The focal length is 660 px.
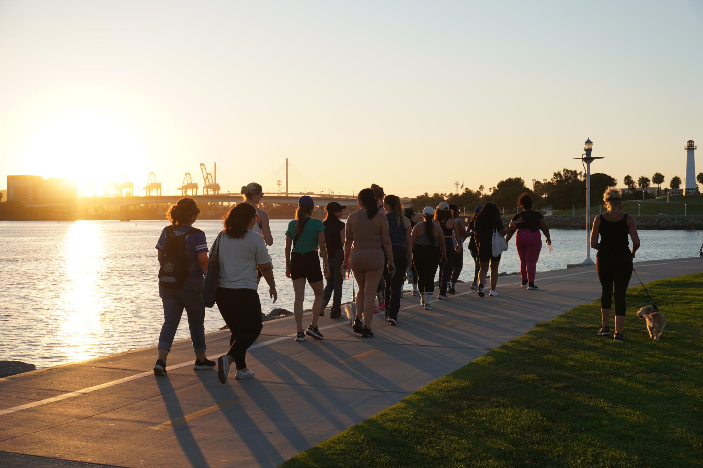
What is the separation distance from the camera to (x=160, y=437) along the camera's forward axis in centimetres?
454

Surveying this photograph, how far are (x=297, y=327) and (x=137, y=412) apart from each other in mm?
3462

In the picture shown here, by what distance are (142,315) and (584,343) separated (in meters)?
13.3

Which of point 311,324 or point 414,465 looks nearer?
point 414,465

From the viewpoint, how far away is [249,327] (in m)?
6.15

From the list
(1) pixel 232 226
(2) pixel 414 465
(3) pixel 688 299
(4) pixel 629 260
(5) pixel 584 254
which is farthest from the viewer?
(5) pixel 584 254

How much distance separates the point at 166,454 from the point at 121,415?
104 centimetres

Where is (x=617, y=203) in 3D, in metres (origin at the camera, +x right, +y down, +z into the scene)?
(3.08, -0.35, 7.65)

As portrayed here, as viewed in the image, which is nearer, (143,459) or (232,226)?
(143,459)

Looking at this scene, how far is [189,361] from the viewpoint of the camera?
711cm

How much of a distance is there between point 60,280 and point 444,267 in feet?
76.3

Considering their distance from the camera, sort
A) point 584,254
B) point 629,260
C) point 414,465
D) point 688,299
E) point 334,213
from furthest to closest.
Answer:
1. point 584,254
2. point 688,299
3. point 334,213
4. point 629,260
5. point 414,465

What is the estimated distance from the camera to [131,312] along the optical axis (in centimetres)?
1842

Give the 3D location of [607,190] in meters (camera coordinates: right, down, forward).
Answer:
(3.05, -0.52, 7.87)

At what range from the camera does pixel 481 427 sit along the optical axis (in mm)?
4594

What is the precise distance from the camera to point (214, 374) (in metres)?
6.50

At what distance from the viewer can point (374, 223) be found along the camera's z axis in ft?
27.2

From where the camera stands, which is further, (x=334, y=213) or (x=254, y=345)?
(x=334, y=213)

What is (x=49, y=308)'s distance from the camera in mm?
19562

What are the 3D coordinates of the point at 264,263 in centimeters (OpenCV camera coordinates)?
(-82, 28, 619)

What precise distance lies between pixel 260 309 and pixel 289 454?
2.23 m

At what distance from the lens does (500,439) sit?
4348 millimetres

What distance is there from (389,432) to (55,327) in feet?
43.2
